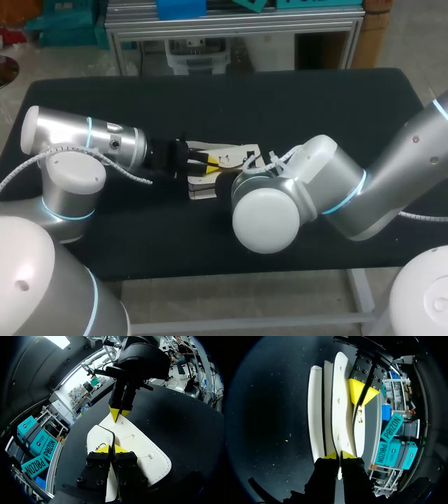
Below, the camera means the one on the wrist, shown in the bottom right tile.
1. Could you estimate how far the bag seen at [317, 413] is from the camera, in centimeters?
11.9
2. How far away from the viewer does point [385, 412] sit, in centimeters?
75.6
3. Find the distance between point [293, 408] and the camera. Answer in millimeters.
89
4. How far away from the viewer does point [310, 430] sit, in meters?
0.113
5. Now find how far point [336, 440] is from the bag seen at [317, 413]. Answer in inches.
2.2
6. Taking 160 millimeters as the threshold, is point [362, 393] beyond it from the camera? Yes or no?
No.
